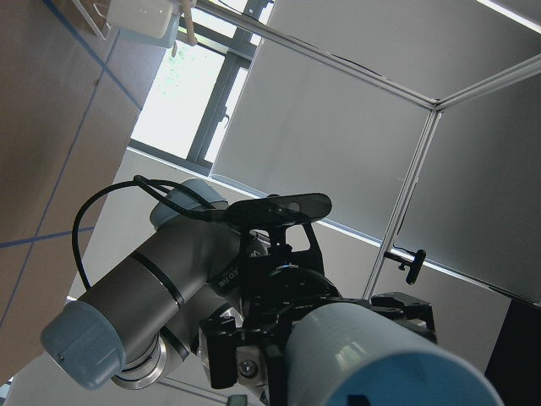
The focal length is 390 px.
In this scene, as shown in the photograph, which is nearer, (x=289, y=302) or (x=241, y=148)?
(x=289, y=302)

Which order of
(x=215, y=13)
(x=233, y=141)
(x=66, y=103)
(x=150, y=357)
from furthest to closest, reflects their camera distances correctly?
(x=233, y=141) > (x=215, y=13) > (x=66, y=103) > (x=150, y=357)

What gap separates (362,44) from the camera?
8.461 feet

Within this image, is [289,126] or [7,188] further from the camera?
[289,126]

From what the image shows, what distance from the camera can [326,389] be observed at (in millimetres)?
133

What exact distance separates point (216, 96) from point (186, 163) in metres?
0.494

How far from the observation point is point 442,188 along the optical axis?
2649 mm

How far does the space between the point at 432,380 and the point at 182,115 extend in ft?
8.615

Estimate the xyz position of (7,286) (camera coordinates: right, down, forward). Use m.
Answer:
(-0.528, 0.162, 0.783)

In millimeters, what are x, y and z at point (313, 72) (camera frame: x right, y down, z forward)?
(270, -851, 2516)

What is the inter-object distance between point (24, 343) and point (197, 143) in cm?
180.5

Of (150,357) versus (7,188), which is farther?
(7,188)

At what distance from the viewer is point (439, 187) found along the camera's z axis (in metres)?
2.648

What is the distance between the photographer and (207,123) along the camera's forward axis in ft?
8.638

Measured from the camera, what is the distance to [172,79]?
2604mm

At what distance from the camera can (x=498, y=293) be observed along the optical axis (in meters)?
2.617

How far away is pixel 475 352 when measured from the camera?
8.566ft

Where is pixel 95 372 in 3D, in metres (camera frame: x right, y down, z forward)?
(-0.159, 0.152, 0.355)

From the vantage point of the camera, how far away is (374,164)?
2583mm

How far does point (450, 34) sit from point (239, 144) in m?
1.602

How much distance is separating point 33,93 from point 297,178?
198.3cm

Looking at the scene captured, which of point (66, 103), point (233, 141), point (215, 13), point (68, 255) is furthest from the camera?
point (233, 141)

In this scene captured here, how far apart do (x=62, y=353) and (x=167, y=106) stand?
96.20 inches
